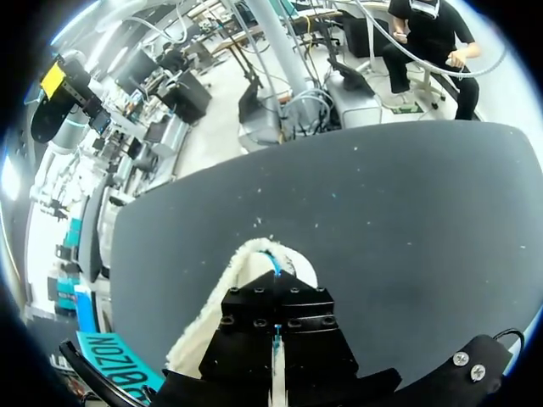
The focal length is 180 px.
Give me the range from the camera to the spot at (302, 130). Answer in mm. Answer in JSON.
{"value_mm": 935}
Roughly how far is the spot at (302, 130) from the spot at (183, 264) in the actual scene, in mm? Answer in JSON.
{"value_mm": 923}
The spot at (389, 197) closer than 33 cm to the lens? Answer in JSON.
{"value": true}
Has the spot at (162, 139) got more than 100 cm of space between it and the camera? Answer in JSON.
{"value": true}
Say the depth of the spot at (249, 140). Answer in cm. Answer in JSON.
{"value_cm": 94}
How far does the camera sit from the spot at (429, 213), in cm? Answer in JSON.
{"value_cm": 13}
